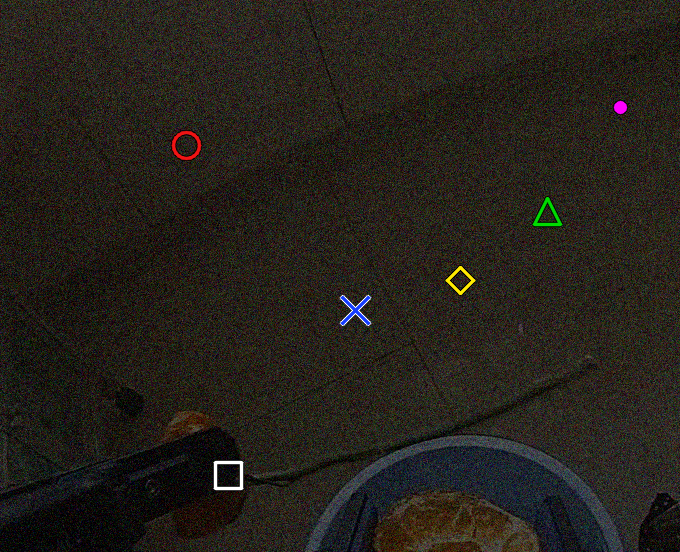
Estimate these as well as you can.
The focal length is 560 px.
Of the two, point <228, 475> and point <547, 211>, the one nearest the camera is point <228, 475>.
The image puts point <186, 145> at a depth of 0.983 metres.
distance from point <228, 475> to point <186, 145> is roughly 0.914 metres
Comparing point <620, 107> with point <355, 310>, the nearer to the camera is point <355, 310>.
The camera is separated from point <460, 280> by 0.839 metres.
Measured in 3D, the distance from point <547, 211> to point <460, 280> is 0.196 metres.
